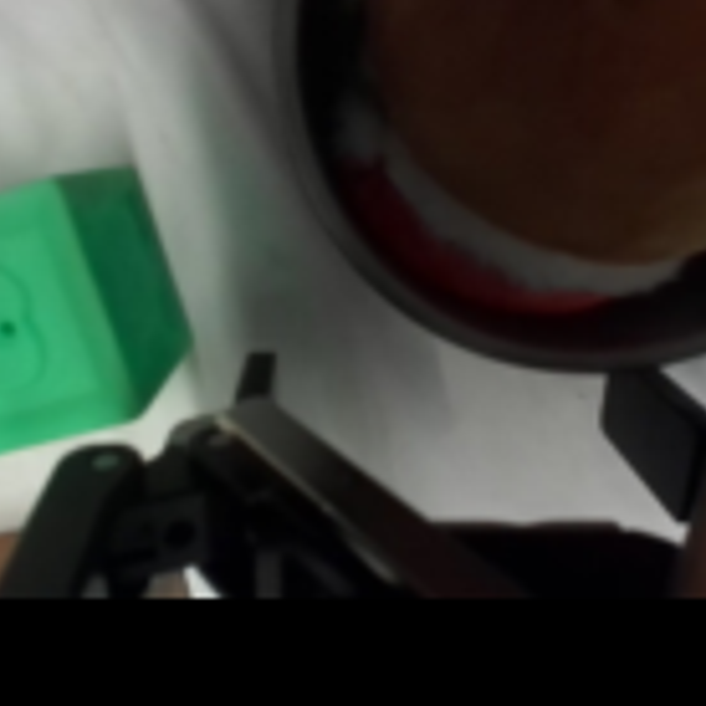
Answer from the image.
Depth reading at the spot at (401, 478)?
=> 0.199 metres
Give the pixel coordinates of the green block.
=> (2, 319)
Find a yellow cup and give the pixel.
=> I can't answer that: there isn't a yellow cup in the photo.
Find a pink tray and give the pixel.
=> There isn't a pink tray in this view.
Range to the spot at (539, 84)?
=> 0.097 metres
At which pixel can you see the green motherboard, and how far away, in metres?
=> I can't find the green motherboard in this picture.
